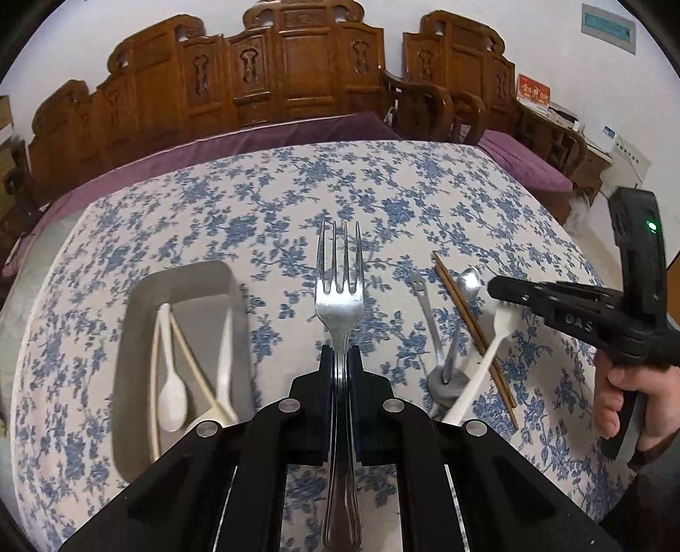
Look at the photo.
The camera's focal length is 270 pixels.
For the grey tray near <185, 279> versus the white spoon near <172, 396>, the deeper object is the grey tray.
The vector from the white plastic fork near <485, 365> to the blue floral cloth near <276, 201> has a length of 35.8cm.
From where the picture was taken, the spot at pixel <435, 395> is about 21.0cm away.
The camera sees the small grey round holder near <457, 380> at a depth of 21.8cm.
Comparing how far the purple cushion near <263, 136> and the metal fork near <339, 292> are from the camera, the nearer is the metal fork.
Out of the blue floral cloth near <276, 201> and the white plastic fork near <485, 365>, the one further from the camera is the blue floral cloth.
In this image, the depth of the spot at pixel <394, 66> is roughly 97.3cm.
